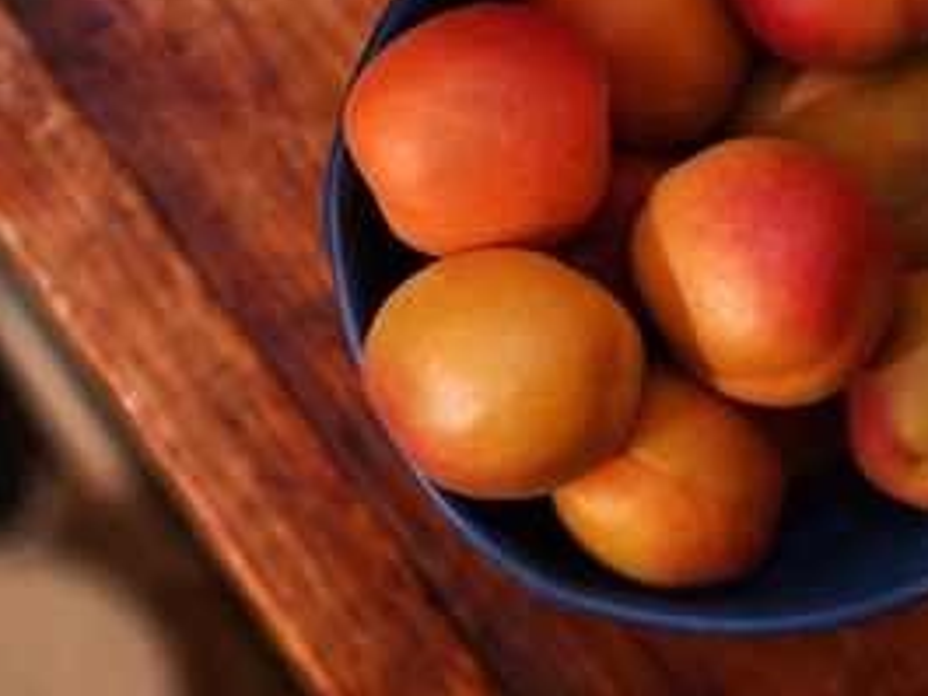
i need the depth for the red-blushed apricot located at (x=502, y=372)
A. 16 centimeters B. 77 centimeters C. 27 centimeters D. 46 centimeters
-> D. 46 centimeters
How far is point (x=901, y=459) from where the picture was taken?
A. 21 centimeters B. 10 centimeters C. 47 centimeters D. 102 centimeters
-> C. 47 centimeters
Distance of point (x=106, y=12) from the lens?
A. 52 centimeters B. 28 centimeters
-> A. 52 centimeters
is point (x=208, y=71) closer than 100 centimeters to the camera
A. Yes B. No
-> A. Yes
